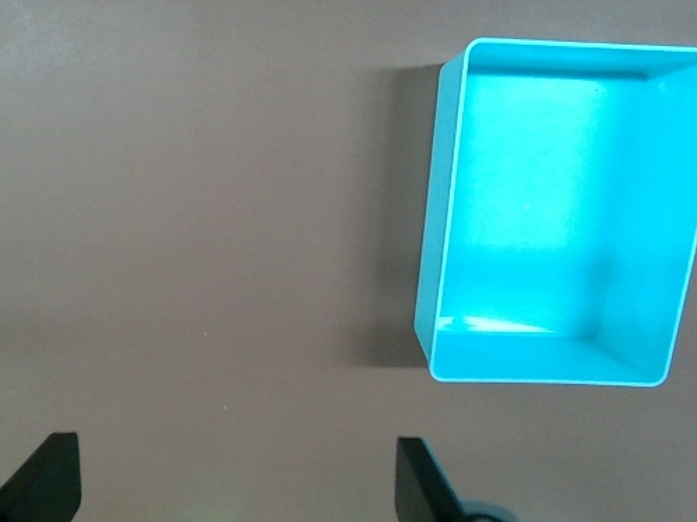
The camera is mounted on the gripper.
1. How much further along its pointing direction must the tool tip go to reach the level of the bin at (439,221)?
40 cm or so.
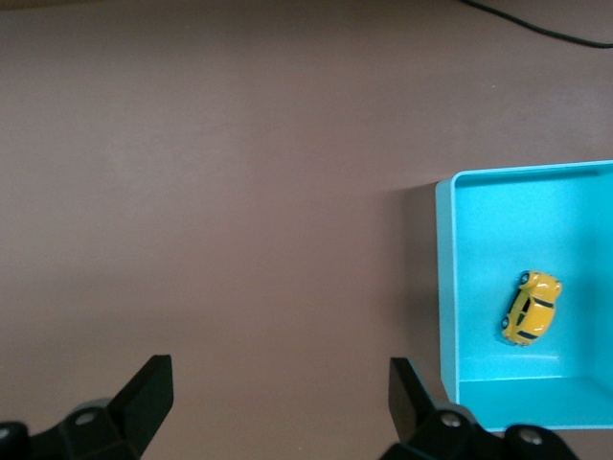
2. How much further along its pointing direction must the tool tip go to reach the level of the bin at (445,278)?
33 cm or so.
